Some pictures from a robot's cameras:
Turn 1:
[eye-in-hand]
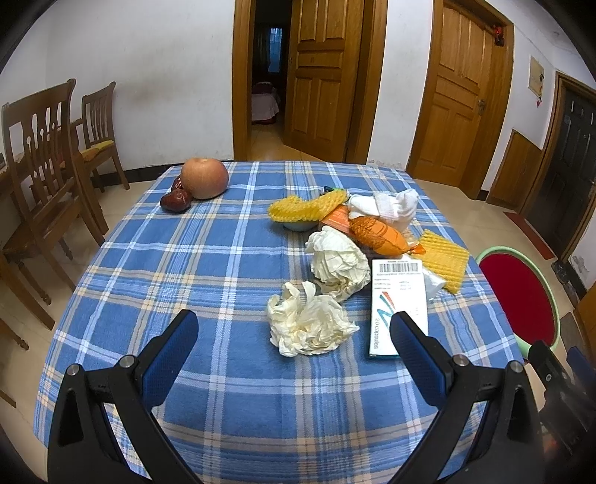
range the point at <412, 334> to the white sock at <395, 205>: 0.181 m.
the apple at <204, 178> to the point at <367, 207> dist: 0.230 m.
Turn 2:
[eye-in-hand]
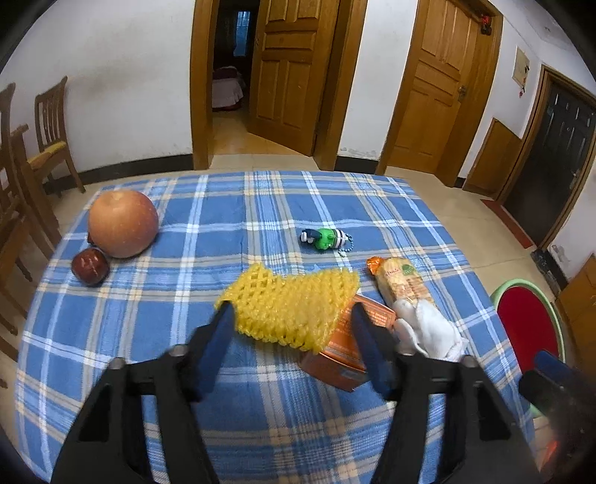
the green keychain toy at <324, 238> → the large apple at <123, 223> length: 0.191 m.
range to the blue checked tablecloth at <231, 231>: 0.234 m.
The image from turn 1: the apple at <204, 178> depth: 0.307 m.
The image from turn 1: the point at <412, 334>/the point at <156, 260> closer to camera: The point at <412, 334>.
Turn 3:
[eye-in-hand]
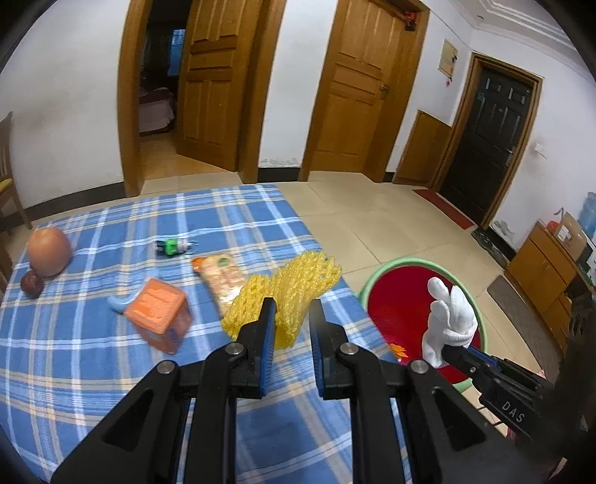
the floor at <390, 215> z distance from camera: 1.702 m.
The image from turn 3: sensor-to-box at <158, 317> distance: 0.159 m.
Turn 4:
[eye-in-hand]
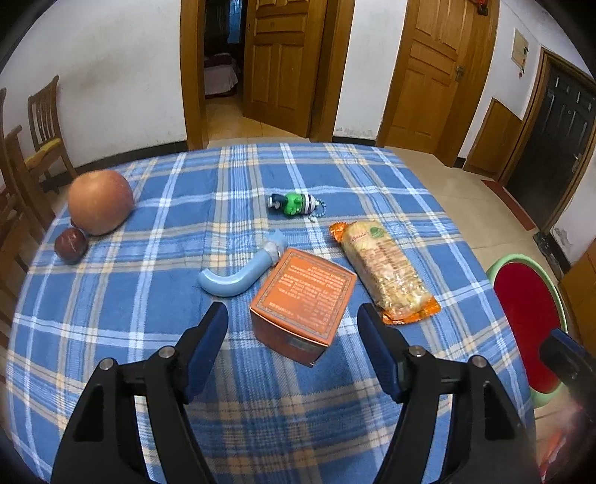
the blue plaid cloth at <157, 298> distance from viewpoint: 0.150 m.
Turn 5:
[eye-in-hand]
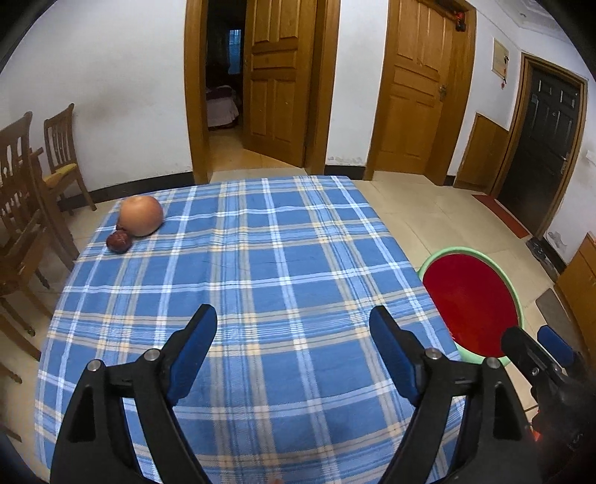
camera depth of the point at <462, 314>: 0.416 m.
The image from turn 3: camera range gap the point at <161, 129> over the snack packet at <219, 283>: 2.264 m.
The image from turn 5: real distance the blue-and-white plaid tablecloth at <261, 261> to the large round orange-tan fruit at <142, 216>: 0.204 m.
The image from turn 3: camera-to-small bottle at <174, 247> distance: 0.262 m.
